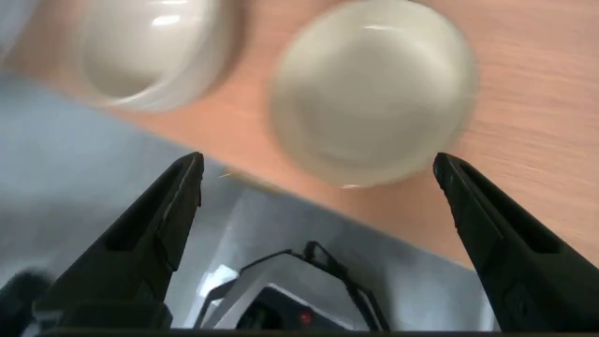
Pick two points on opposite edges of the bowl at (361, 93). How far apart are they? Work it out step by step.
True size ≈ 13.7 cm
Opposite edges: (270, 93), (475, 93)
Apparent size = 475 − 270 = 205 px
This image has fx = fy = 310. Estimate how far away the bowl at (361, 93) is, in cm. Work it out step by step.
Depth = focal length × true size ÷ apparent size = 310 × 13.7 ÷ 205 = 20.7 cm
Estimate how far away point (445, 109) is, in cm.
19.2
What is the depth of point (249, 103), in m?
0.274
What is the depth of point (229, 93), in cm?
28.3
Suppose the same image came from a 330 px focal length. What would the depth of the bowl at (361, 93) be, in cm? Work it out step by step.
Depth = focal length × true size ÷ apparent size = 330 × 13.7 ÷ 205 = 22.1 cm
